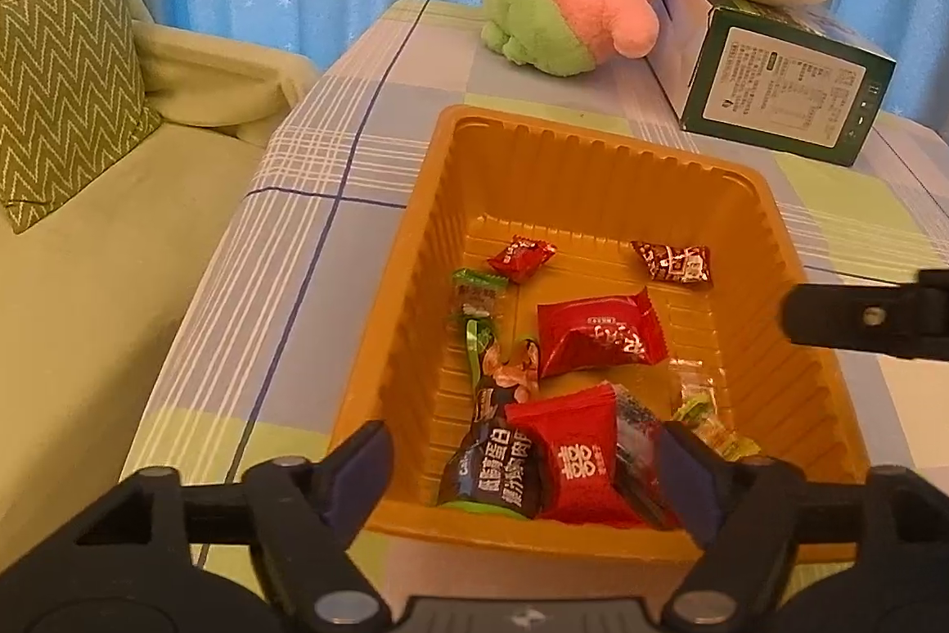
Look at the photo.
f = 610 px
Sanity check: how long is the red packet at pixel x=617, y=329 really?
0.063 meters
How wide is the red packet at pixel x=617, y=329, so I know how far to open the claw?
0.035 meters
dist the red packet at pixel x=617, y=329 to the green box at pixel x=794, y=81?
0.368 meters
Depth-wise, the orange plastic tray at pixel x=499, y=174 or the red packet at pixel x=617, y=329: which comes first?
The red packet
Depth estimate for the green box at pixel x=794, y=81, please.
0.516 meters
